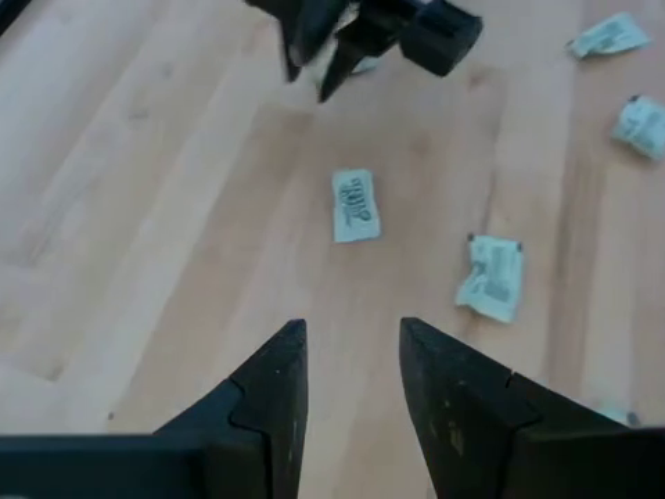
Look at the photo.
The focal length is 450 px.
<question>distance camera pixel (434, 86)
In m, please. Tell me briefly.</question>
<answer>The camera's distance to pixel (434, 86) comes out to 0.364 metres.</answer>
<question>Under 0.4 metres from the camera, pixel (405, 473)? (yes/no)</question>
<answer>yes</answer>
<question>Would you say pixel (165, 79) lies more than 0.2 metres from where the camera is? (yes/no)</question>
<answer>yes</answer>
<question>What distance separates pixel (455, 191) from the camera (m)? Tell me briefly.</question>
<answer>The z-distance from the camera to pixel (455, 191) is 0.318 metres.</answer>
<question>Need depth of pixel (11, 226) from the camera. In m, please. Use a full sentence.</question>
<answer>From where the picture was taken, pixel (11, 226) is about 0.329 metres away.</answer>
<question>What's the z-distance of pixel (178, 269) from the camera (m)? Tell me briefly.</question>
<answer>The distance between the lens and pixel (178, 269) is 0.304 metres.</answer>
